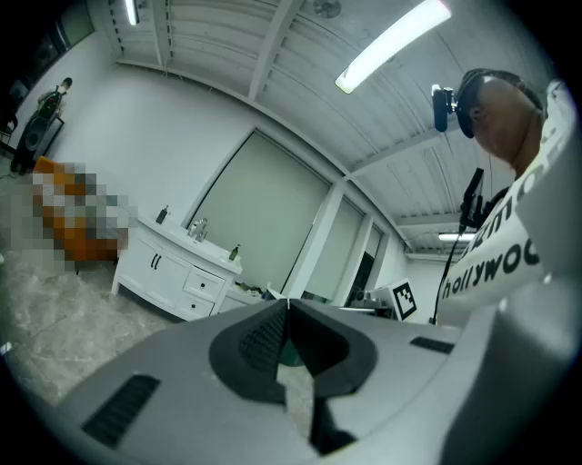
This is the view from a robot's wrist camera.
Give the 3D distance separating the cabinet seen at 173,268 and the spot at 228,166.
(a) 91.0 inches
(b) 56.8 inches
(b)
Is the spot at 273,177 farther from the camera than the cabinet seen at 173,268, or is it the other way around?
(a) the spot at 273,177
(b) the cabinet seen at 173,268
(a)
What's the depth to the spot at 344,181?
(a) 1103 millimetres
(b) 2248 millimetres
(b)
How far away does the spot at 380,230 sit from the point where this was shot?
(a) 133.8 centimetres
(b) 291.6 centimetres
(b)
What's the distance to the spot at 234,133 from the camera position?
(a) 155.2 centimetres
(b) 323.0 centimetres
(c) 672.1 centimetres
(a)
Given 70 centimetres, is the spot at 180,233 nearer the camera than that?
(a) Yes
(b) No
(b)
